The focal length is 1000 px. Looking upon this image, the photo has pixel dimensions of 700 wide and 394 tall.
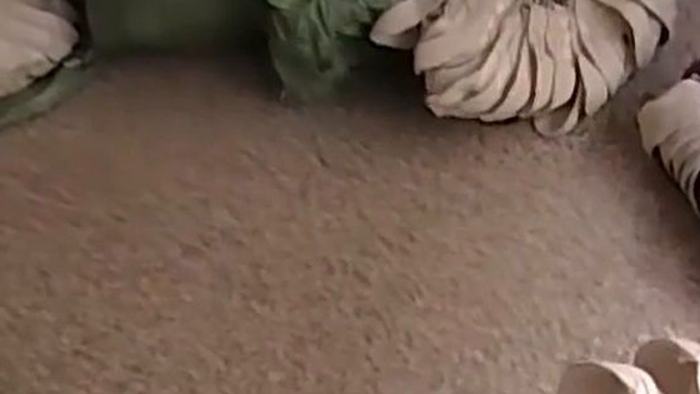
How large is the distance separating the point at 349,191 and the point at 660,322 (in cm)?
43.6

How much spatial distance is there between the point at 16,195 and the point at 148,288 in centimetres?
27.0

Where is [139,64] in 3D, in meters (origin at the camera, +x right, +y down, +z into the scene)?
(-0.295, -0.188, 1.515)

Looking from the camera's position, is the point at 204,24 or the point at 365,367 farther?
the point at 204,24

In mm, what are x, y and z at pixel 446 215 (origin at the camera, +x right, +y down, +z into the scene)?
(122, 23, 1247)

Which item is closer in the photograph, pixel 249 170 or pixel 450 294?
pixel 450 294

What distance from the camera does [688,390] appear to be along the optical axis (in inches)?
21.10

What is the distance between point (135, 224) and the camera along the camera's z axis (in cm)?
129.7

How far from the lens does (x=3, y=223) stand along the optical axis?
133.3 cm

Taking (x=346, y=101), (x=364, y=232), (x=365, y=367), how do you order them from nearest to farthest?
(x=365, y=367)
(x=364, y=232)
(x=346, y=101)

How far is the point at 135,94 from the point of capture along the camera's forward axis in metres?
1.481

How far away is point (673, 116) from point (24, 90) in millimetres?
906

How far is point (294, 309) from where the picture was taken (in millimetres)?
1158

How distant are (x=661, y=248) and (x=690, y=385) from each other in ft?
2.149

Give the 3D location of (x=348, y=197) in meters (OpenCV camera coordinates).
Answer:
(0.000, 0.000, 1.290)

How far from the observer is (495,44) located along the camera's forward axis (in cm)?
125.3

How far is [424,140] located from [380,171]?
0.080 m

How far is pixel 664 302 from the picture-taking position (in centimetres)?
108.9

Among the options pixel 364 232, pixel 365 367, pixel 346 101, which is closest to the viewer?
pixel 365 367

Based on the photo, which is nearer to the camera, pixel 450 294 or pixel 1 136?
pixel 450 294

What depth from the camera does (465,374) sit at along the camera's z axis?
3.478 ft

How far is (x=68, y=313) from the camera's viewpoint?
3.934ft

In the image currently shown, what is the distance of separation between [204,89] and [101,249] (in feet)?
0.993
